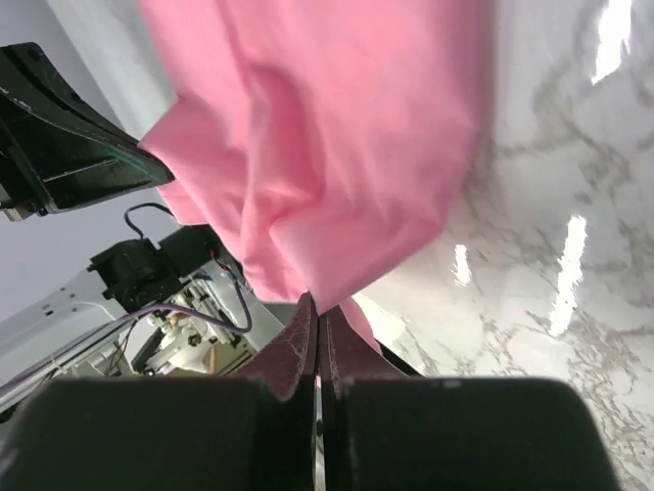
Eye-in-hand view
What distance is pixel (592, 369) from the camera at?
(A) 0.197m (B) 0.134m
(B)
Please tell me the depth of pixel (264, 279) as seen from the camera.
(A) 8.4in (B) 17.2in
(A)
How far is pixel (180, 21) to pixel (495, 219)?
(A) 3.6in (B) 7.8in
(B)
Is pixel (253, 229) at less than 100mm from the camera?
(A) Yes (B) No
(B)
